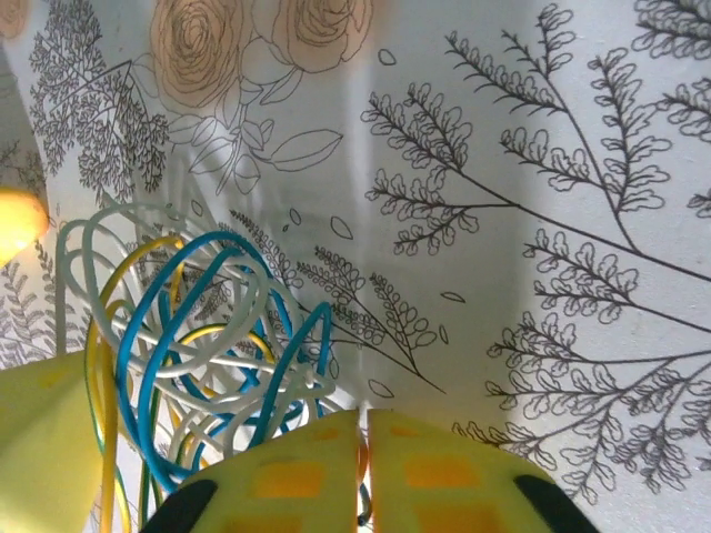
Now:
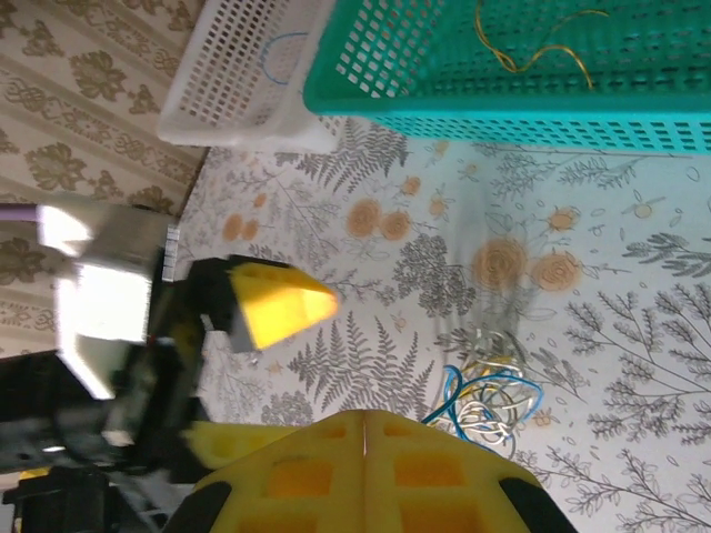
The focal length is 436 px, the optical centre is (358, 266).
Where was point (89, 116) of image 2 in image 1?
out of view
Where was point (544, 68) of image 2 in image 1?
out of view
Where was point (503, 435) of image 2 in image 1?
hidden
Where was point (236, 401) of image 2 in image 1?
out of view
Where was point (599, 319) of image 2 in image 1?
[457, 130]
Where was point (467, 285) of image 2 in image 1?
[149, 111]
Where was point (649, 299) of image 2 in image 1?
[615, 17]
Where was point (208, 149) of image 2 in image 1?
out of view
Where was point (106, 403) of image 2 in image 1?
out of view
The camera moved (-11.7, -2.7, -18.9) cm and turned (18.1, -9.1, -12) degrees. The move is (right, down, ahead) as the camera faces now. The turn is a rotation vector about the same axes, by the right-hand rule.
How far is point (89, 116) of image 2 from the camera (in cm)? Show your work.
Match in image 1: out of view, so can't triangulate
Depth by eye ≈ 60.4 cm
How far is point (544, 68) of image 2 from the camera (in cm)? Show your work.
Match in image 1: out of view, so can't triangulate
Depth by eye ≈ 34.2 cm
